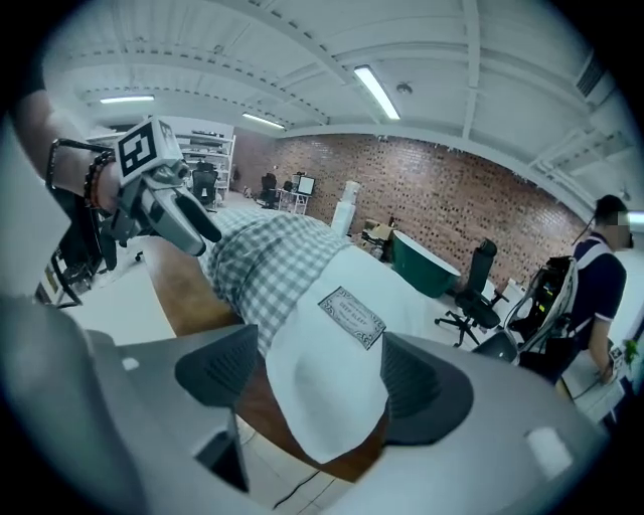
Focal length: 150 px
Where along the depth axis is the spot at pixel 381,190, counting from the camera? 114.7 inches.
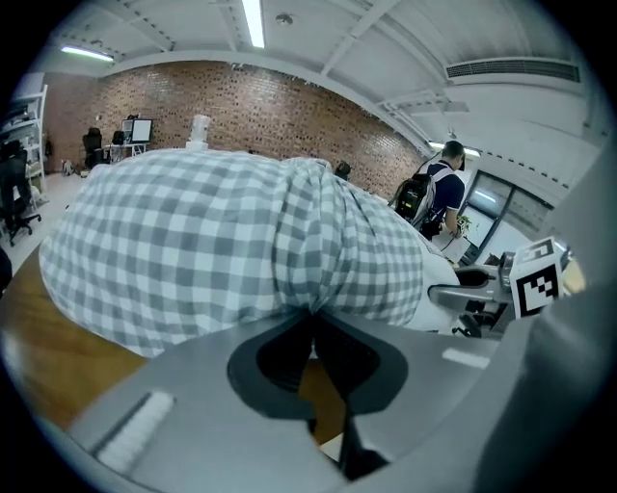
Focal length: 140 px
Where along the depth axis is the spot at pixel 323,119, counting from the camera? 97.2 inches.
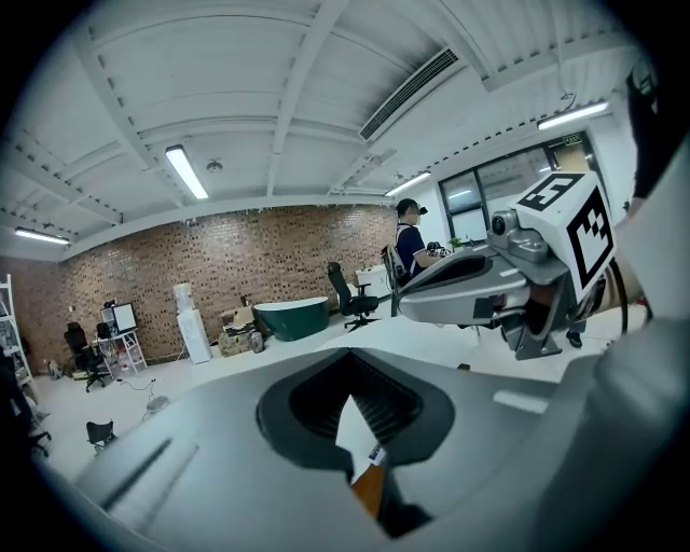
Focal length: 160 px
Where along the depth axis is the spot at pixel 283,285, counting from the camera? 124.8 inches.
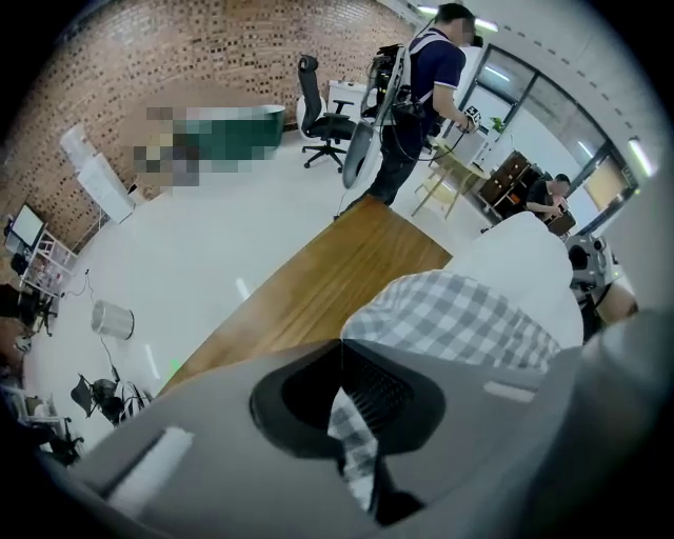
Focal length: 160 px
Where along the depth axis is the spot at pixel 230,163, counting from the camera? 54.8 inches.
